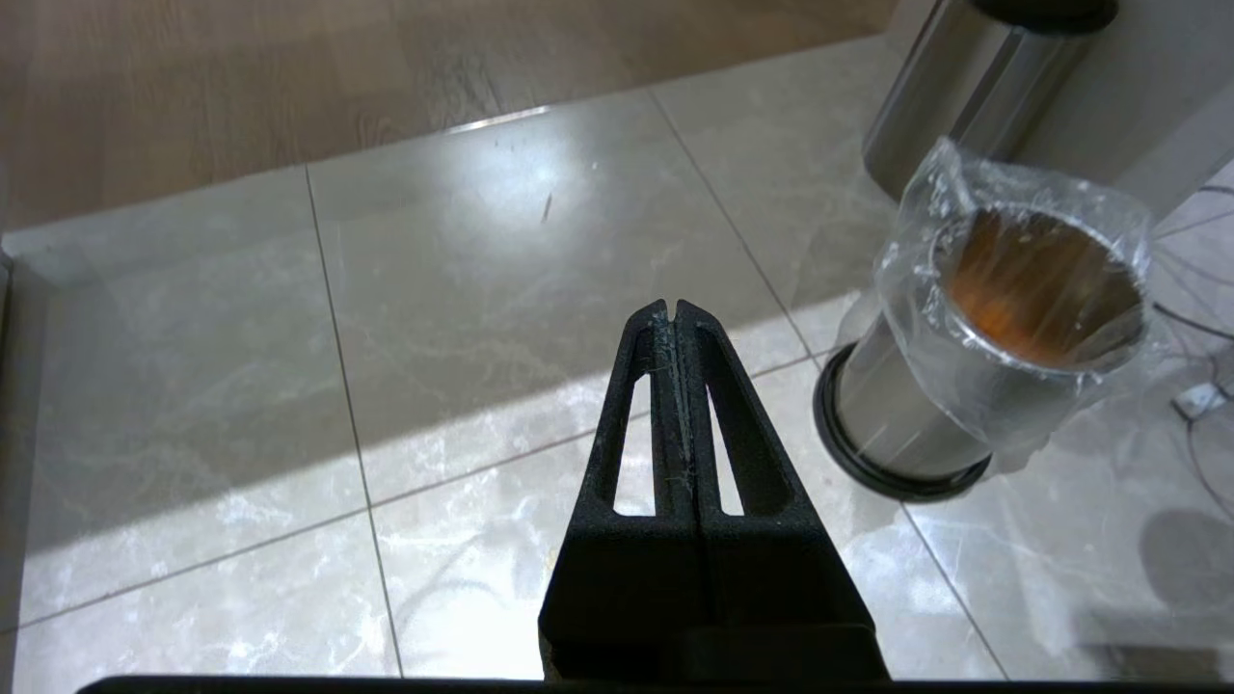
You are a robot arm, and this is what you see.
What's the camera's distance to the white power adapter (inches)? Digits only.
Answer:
32.4
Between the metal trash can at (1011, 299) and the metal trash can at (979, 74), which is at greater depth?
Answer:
metal trash can at (979, 74)
